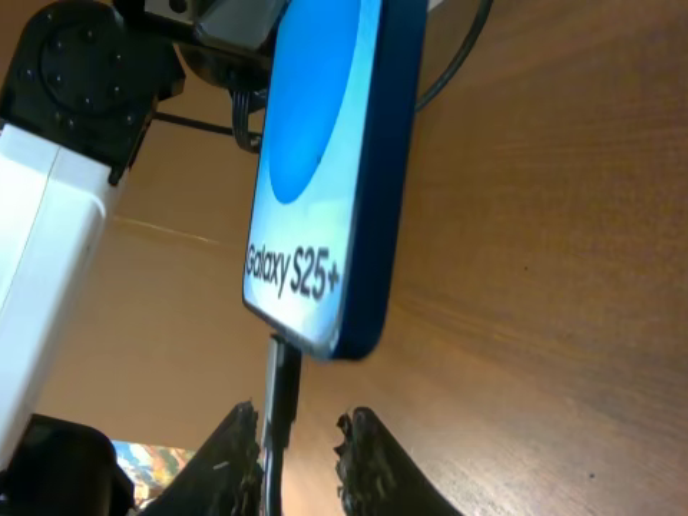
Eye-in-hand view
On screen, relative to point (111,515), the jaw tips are higher.
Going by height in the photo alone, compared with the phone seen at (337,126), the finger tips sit lower.
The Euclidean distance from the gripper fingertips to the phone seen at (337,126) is 59 millimeters.
